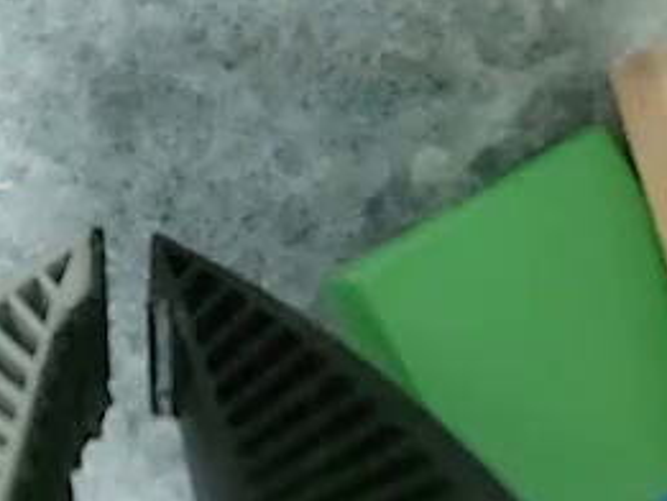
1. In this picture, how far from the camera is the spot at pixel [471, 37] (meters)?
0.123 meters.
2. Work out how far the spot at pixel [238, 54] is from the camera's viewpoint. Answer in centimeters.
12.1 centimeters.
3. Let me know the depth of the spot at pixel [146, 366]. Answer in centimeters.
12.7 centimeters.
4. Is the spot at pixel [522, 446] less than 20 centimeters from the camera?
Yes.
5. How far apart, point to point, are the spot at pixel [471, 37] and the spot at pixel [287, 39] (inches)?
0.8 inches.
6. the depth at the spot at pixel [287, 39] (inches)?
4.8 inches.
